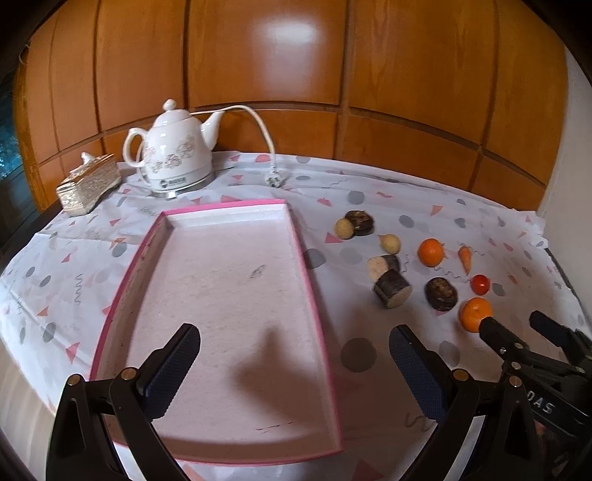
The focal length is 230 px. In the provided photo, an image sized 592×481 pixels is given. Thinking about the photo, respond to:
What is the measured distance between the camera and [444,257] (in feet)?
0.970

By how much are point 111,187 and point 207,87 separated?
35.6 cm

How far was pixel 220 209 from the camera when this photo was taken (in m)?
0.302

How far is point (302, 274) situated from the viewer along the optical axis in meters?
0.206

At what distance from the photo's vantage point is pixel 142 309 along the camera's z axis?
193 mm

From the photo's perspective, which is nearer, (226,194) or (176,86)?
(226,194)

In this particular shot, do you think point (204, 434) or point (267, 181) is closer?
point (204, 434)

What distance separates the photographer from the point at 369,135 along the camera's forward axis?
44.2 cm

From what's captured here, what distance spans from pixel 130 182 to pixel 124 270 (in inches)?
14.93

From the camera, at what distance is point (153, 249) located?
258 millimetres

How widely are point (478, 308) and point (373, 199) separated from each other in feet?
0.828

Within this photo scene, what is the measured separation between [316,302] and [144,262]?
0.674 ft

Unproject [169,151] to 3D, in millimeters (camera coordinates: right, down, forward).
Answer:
(-225, -194, 337)

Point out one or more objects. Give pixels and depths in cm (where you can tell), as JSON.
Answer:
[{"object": "tissue box", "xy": [87, 185]}, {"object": "shallow pink-rimmed tray", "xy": [292, 238], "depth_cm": 25.9}, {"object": "white kettle", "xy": [176, 152], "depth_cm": 34.2}]

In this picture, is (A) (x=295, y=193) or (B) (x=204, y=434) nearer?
(B) (x=204, y=434)

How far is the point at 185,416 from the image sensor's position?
12.5cm

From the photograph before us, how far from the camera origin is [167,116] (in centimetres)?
32.4

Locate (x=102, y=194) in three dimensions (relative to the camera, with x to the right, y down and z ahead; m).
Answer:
(-0.485, -0.162, 0.409)
